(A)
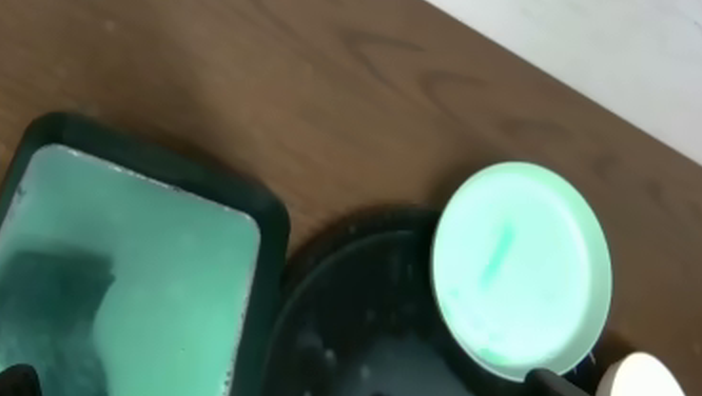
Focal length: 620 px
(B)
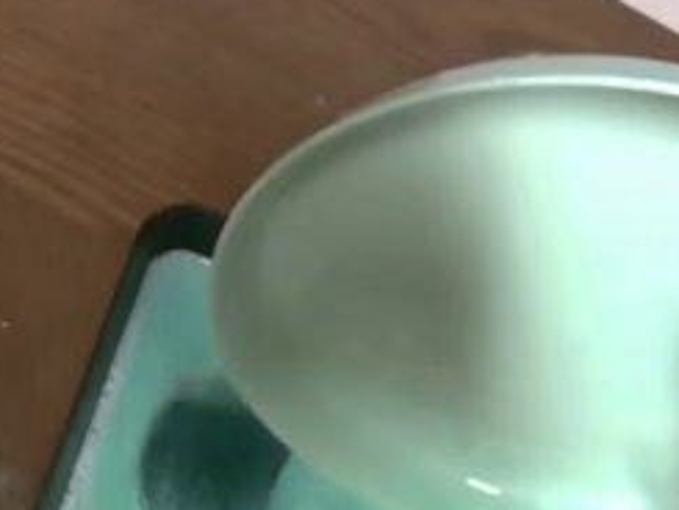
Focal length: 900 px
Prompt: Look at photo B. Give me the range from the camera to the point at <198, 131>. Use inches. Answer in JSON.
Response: {"value_in": 20.1}

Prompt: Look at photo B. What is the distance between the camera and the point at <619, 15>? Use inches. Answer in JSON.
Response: {"value_in": 25.6}

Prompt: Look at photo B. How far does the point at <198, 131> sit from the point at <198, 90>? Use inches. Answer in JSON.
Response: {"value_in": 1.1}

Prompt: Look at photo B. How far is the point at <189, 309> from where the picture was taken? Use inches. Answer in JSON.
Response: {"value_in": 18.0}

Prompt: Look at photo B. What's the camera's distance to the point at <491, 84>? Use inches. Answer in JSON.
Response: {"value_in": 6.8}

